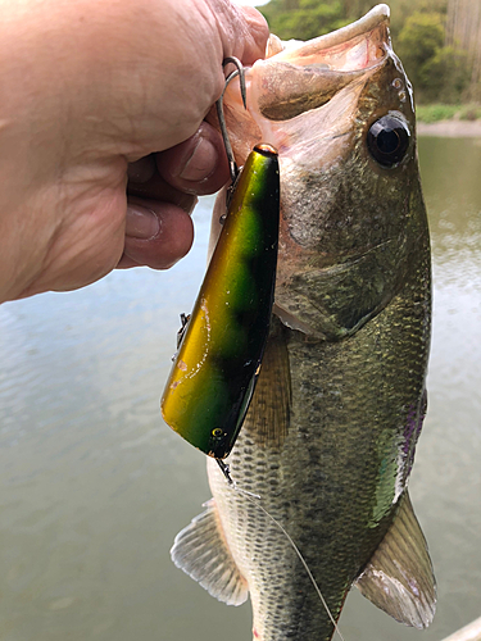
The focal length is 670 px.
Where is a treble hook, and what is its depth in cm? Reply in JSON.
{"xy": [221, 112], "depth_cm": 24.2}
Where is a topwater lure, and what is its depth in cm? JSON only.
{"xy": [230, 314], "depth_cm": 21.8}
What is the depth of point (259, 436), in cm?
30.7
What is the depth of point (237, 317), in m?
0.218
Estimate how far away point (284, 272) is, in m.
0.269
